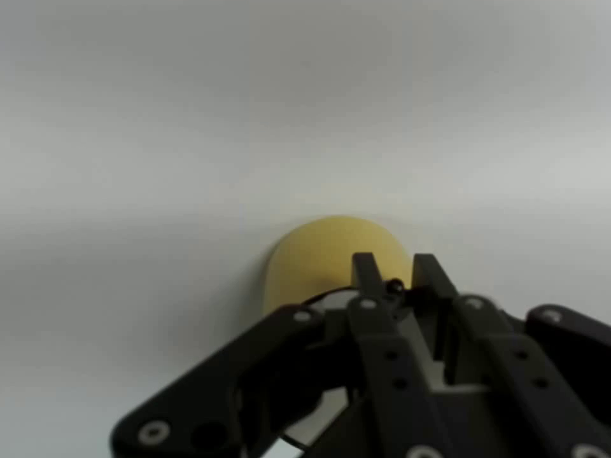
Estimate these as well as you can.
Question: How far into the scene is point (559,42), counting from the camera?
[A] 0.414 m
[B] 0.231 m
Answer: B

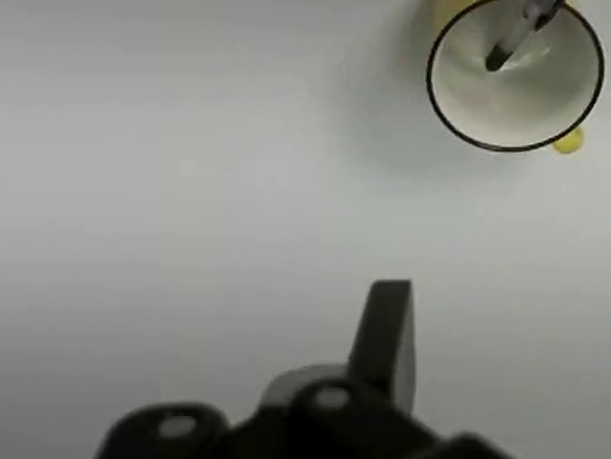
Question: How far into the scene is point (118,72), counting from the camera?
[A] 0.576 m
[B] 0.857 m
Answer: A

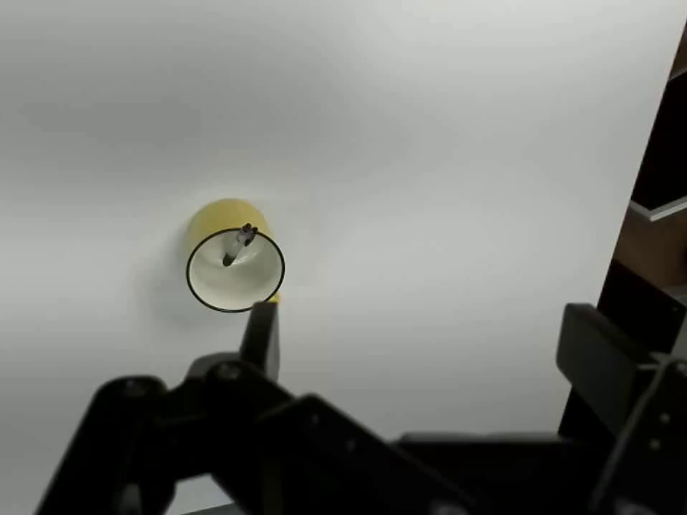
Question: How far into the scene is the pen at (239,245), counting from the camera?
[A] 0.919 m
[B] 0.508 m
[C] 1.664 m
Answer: B

